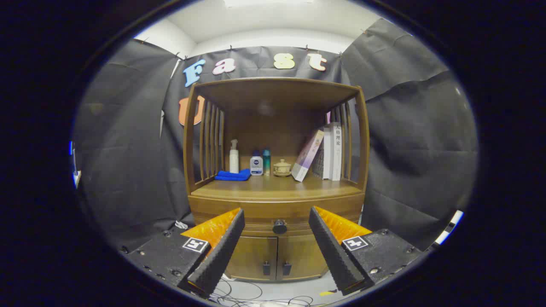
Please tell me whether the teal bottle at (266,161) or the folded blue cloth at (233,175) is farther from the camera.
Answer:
Measured from the camera, the farther of the teal bottle at (266,161) and the folded blue cloth at (233,175) is the teal bottle.
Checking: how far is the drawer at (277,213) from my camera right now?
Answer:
Measured from the camera, the drawer at (277,213) is 34.7 cm away.
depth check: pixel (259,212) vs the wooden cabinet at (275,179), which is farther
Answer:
Out of pixel (259,212) and the wooden cabinet at (275,179), the one further from the camera is the wooden cabinet at (275,179).
